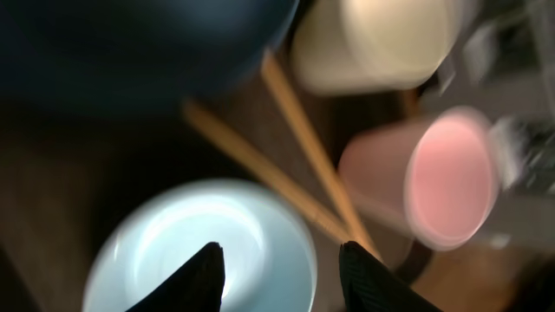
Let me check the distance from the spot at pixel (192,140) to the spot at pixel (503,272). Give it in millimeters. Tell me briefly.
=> About 374 millimeters, straight-line.
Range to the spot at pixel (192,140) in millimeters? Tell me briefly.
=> Estimated at 185 millimeters.
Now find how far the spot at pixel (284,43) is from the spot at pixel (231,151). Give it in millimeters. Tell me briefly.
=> It comes to 88 millimeters.
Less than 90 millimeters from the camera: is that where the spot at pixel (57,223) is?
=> No.
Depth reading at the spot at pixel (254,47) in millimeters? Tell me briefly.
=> Around 152 millimeters.
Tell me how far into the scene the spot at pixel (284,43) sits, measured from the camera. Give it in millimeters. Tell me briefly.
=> 207 millimeters.
